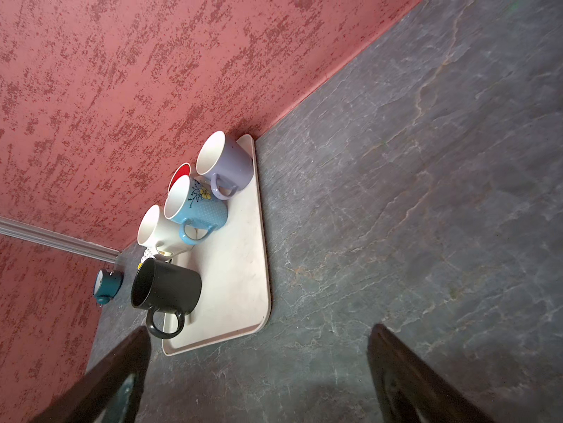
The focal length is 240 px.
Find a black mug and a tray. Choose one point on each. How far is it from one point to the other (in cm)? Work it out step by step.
Black mug: pixel (165, 289), depth: about 40.5 cm
Tray: pixel (239, 279), depth: about 39.2 cm
Gap in the image plane: about 13.0 cm
Depth gap = 40.5 - 39.2 = 1.3 cm
Total distance = sqrt(gap in the image plane^2 + depth gap^2) = sqrt(13.0^2 + 1.3^2) = 13.1 cm
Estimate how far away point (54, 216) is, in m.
0.730
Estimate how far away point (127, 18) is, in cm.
35.9
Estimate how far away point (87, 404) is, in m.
0.062
